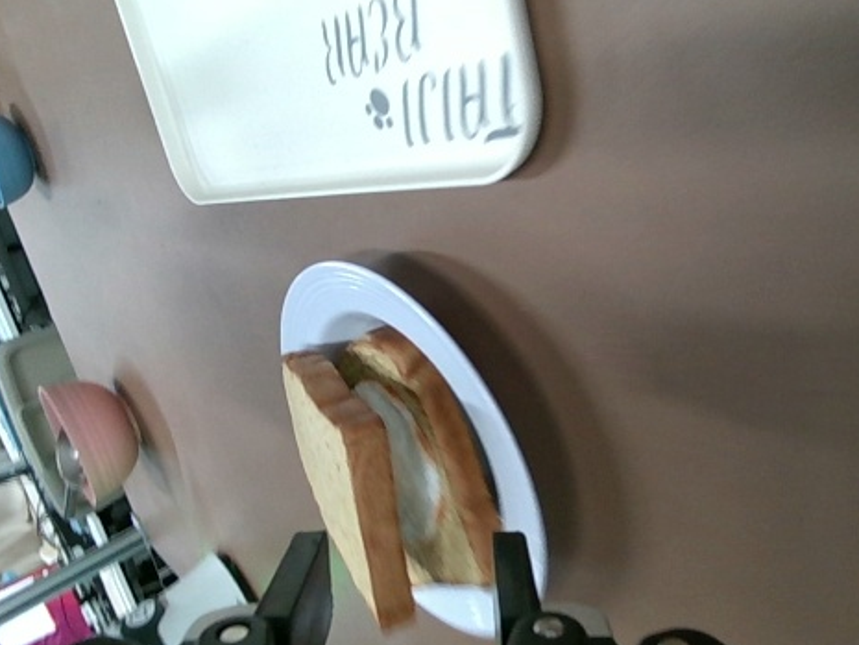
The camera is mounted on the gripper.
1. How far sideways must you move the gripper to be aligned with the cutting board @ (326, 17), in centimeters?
left 5.0
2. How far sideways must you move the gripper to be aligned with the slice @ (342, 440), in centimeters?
left 3.8
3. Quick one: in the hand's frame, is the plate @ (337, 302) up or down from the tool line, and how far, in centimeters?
up 3.6
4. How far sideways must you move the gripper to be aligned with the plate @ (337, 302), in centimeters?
left 5.0
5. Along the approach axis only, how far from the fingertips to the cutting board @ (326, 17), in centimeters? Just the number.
20.6
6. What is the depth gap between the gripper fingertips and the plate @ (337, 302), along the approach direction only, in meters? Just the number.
0.225
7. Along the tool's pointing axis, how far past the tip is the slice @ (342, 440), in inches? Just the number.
6.0
